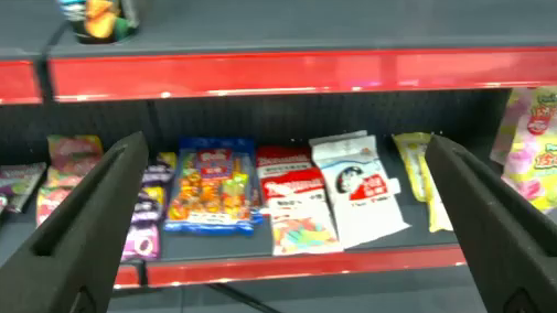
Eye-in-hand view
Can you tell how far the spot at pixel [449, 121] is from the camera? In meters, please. Depth: 0.844 m.
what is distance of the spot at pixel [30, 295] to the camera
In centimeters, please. Approximately 6.5 cm.
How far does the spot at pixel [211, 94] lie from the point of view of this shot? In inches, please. That's 13.7 in.
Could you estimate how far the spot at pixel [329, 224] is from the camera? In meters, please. It's about 0.669 m away.
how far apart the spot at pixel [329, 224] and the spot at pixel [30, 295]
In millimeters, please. Around 628 mm.
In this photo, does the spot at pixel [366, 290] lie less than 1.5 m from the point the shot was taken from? Yep
